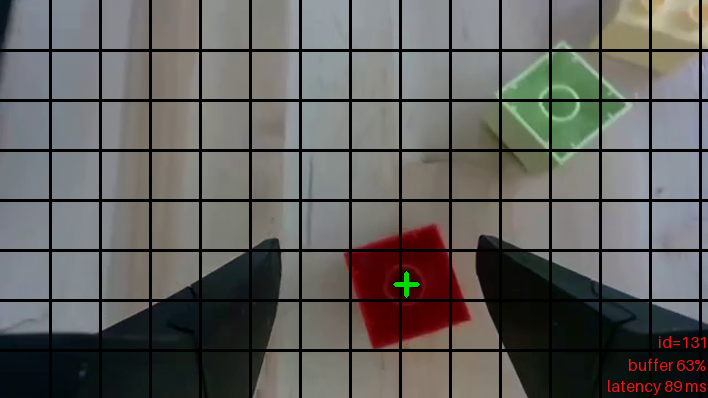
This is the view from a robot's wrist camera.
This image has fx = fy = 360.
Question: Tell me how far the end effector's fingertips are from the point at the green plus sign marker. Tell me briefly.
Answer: Something like 1.2 centimetres.

